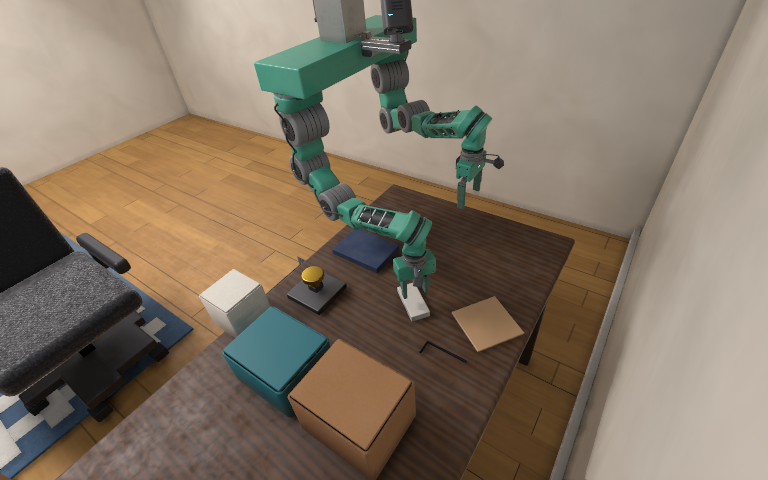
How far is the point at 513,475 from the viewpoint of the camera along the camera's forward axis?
1490mm

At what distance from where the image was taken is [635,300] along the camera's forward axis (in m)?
1.370

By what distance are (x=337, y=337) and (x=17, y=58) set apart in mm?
4055

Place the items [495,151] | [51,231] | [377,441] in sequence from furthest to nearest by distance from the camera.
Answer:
[495,151] > [51,231] > [377,441]

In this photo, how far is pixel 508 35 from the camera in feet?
7.065

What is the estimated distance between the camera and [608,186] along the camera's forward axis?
2.314 meters

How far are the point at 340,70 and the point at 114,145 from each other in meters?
4.018

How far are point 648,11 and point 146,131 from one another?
15.000ft

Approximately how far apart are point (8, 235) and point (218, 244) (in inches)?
43.58

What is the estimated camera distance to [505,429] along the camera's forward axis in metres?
1.620

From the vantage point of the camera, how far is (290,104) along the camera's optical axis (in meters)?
1.106

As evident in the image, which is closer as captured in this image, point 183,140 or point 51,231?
point 51,231

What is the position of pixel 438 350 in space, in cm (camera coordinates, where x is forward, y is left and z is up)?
(108.1, -15.1, -30.5)

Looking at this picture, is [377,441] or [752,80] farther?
[752,80]

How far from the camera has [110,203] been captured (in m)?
3.220

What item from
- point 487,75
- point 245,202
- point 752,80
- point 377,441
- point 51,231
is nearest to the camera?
point 377,441

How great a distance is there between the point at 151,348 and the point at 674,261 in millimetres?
2159

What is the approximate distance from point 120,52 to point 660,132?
461.6cm

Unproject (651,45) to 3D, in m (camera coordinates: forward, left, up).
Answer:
(1.826, -1.249, 0.908)

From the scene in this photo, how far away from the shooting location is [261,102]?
3737mm

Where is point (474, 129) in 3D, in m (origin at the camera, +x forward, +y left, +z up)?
(1.063, -0.246, 0.300)

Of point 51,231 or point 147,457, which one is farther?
point 51,231

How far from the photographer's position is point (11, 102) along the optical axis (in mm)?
3334
